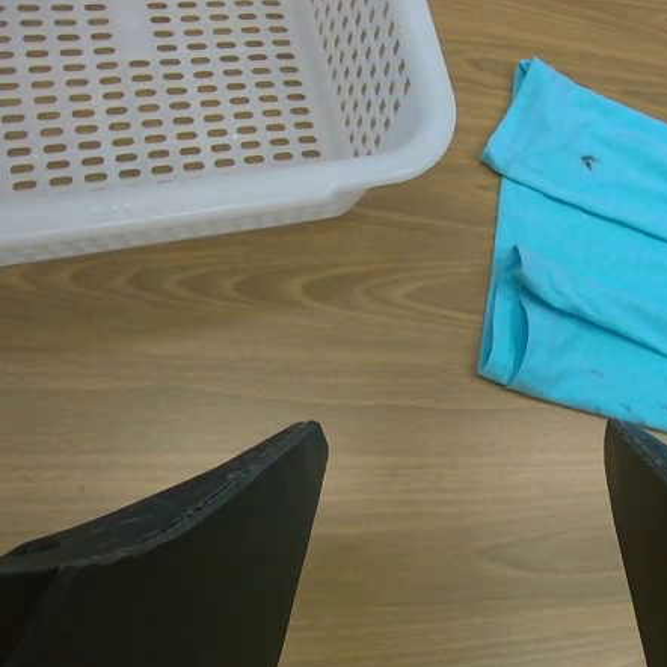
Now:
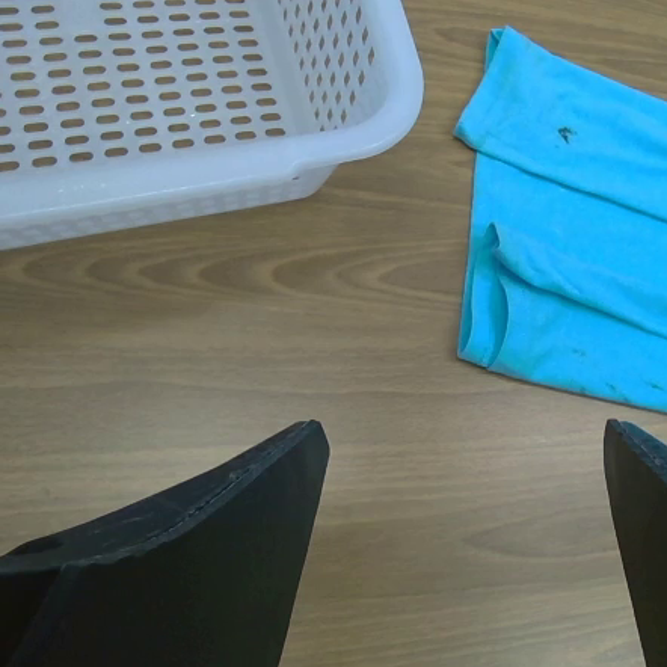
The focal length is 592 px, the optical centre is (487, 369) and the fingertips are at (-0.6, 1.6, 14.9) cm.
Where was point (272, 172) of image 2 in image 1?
[306, 194]
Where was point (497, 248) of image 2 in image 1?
[519, 269]
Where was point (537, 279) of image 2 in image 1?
[557, 301]
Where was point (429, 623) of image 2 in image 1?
[442, 634]
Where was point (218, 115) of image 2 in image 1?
[258, 137]
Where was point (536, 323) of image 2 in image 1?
[555, 344]
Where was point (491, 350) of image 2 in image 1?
[510, 369]
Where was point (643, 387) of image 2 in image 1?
[658, 409]
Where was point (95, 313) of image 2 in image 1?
[136, 320]
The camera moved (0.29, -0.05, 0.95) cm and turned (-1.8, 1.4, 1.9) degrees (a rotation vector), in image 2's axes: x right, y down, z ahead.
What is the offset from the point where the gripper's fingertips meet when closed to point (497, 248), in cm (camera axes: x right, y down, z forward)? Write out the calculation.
Match in image 1: (519, 269)
Lens distortion: small
Corrected for the turn = (519, 269) rotated by (1.8, -1.4, -1.9) degrees = (501, 249)
Parallax in x = 501 - 497 = 4 px, too small to triangulate
Estimated depth: about 33.5 cm
Right of the camera = (x - centre x) * depth / focal length = (497 - 487) * 33.5 / 592 = 0.6 cm
Down from the camera = (y - centre y) * depth / focal length = (248 - 369) * 33.5 / 592 = -6.8 cm
From the fingertips = (right, down, depth) - fingertips = (0.6, -6.8, 33.5) - (-0.6, 1.6, 14.9) = (1.2, -8.4, 18.6) cm
Between the fingers? no
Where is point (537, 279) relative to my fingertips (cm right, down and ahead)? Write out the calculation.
Match in image 1: (557, 301)
Lens distortion: small
Corrected for the turn = (557, 301) rotated by (1.8, -1.4, -1.9) degrees = (540, 280)
Parallax in x = 540 - 537 = 3 px, too small to triangulate
Estimated depth: about 33.7 cm
Right of the camera = (x - centre x) * depth / focal length = (537 - 487) * 33.7 / 592 = 2.8 cm
Down from the camera = (y - centre y) * depth / focal length = (279 - 369) * 33.7 / 592 = -5.1 cm
From the fingertips = (right, down, depth) - fingertips = (2.8, -5.1, 33.7) - (-0.6, 1.6, 14.9) = (3.4, -6.7, 18.8) cm
Between the fingers? no
